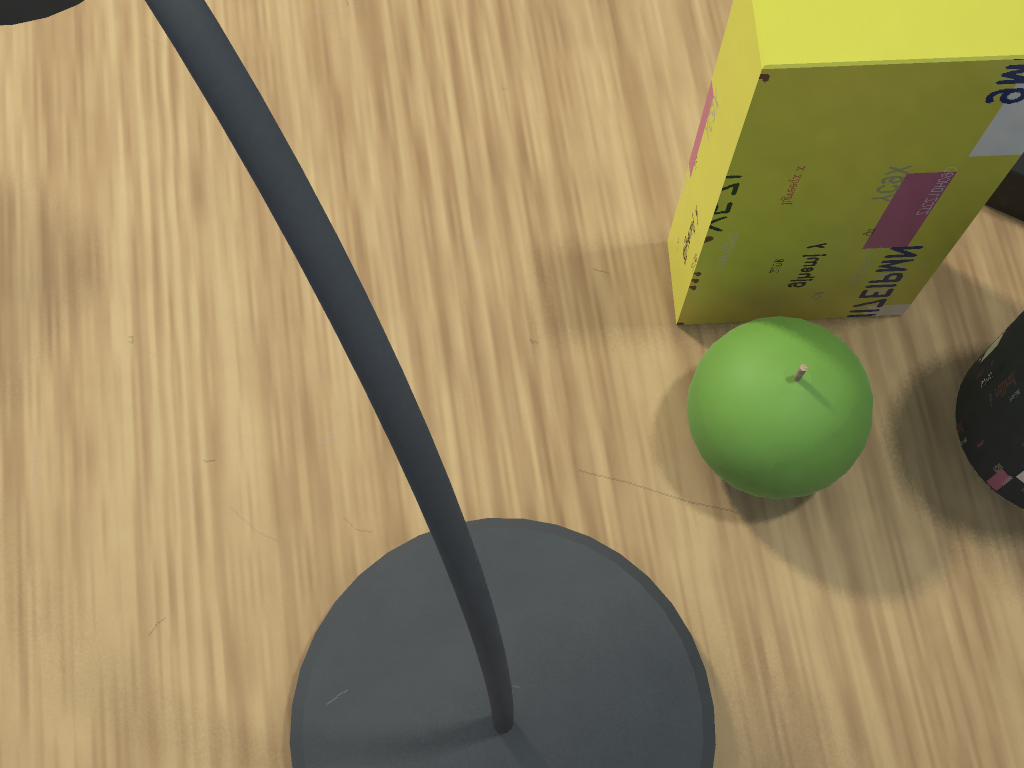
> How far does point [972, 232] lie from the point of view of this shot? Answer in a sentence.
The estimated depth of point [972, 232] from the camera is 53.5 cm.
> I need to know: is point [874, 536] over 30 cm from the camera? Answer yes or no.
yes
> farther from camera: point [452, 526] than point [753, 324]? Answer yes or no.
no
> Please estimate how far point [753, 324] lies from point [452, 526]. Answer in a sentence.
The vector from point [753, 324] to point [452, 526] has a length of 23.9 cm.
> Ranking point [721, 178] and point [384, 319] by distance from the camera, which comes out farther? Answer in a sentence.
Comparing how far point [721, 178] and point [384, 319] are from the camera, the farther is point [384, 319].
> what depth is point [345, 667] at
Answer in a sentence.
Point [345, 667] lies at roughly 45.3 cm from the camera.
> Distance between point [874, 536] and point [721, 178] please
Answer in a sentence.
Point [874, 536] and point [721, 178] are 16.1 cm apart.
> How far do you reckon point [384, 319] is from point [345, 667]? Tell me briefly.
Straight-line distance, point [384, 319] to point [345, 667]: 14.1 cm.
